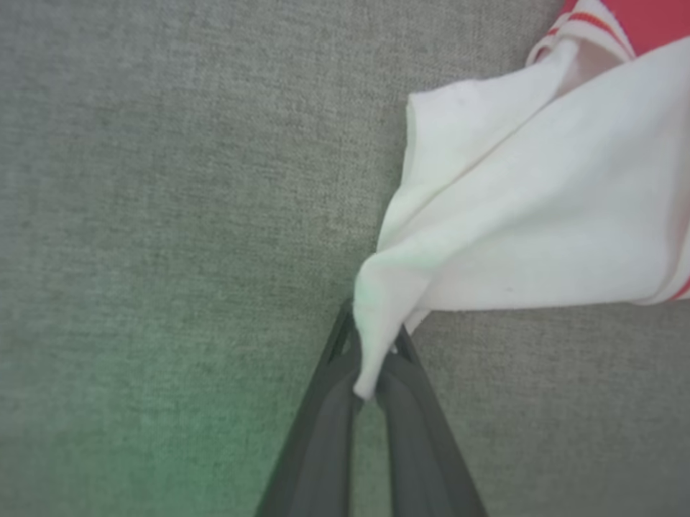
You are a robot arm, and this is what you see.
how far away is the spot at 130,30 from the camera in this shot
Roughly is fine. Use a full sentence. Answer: Relative to the camera, the spot at 130,30 sits at a depth of 9 cm.
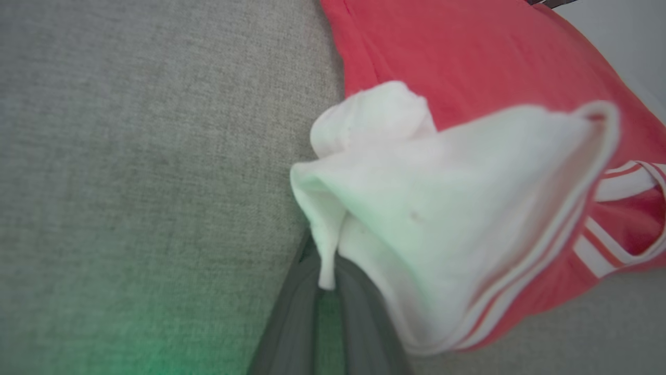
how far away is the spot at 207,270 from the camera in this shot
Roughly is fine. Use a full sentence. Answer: Relative to the camera, the spot at 207,270 sits at a depth of 8 cm.
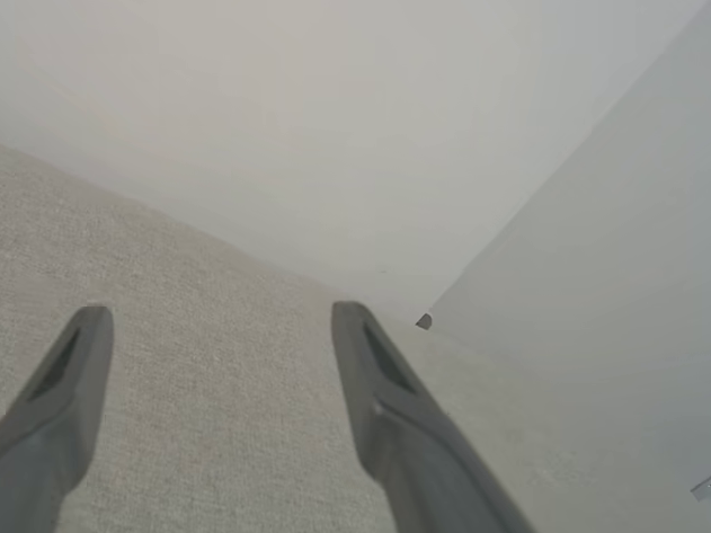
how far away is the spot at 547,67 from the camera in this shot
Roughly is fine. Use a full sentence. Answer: Relative to the camera, the spot at 547,67 sits at a depth of 67 cm.
